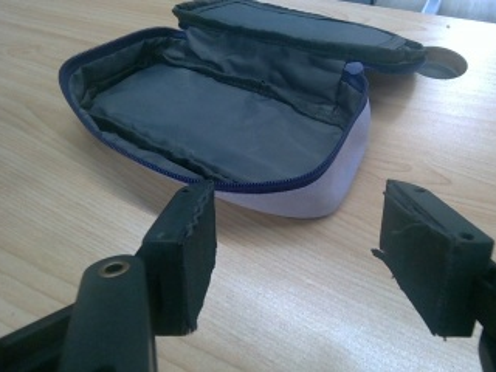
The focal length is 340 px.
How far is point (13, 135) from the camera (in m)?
0.267
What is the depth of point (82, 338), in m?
0.050
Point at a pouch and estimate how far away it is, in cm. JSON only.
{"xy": [223, 98], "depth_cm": 26.5}
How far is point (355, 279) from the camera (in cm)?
18.1
